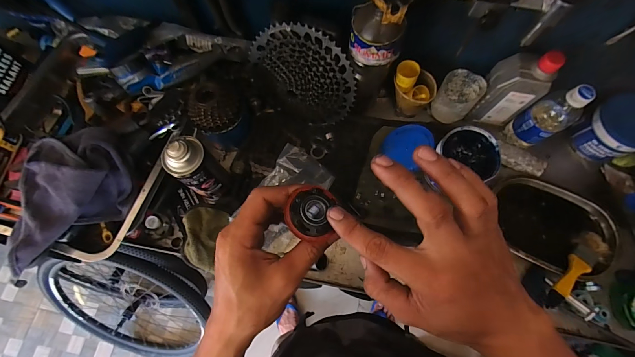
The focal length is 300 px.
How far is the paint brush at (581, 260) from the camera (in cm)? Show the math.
Edge pixels: (600, 237), (552, 287)
Physical span across the line of sight ~ 11.7 cm
Span in pixels = sqrt((600 - 552)**2 + (287 - 237)**2) = 69 px
Depth = focal length * physical span / span in pixels = 300 * 11.7 / 69 = 50.9 cm
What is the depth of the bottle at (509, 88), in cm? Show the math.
Edge pixels: (466, 119), (561, 52)
Physical span across the line of sight ~ 20.6 cm
Span in pixels = sqrt((561 - 466)**2 + (119 - 52)**2) = 116 px
Depth = focal length * physical span / span in pixels = 300 * 20.6 / 116 = 53.3 cm
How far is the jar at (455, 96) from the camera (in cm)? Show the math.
Edge pixels: (471, 71), (443, 123)
Physical span across the line of sight ~ 11.3 cm
Span in pixels = sqrt((471 - 443)**2 + (123 - 71)**2) = 59 px
Depth = focal length * physical span / span in pixels = 300 * 11.3 / 59 = 57.5 cm
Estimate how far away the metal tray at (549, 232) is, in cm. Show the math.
Edge pixels: (494, 190), (618, 242)
Physical span across the line of sight ~ 23.9 cm
Span in pixels = sqrt((618 - 494)**2 + (242 - 190)**2) = 134 px
Depth = focal length * physical span / span in pixels = 300 * 23.9 / 134 = 53.5 cm
